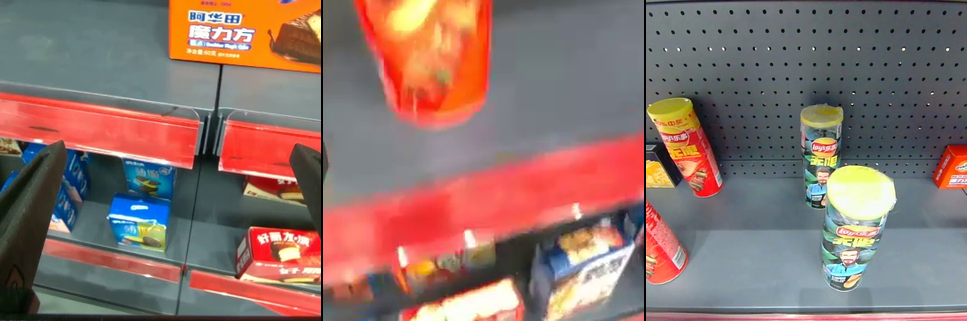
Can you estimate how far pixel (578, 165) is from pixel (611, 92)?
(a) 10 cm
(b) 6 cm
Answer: (b) 6 cm
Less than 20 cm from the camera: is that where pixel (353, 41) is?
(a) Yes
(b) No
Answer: (b) No
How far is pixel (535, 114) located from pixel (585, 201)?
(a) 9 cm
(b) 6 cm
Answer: (b) 6 cm
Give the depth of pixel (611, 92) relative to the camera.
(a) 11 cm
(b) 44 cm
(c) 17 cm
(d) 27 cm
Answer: (d) 27 cm
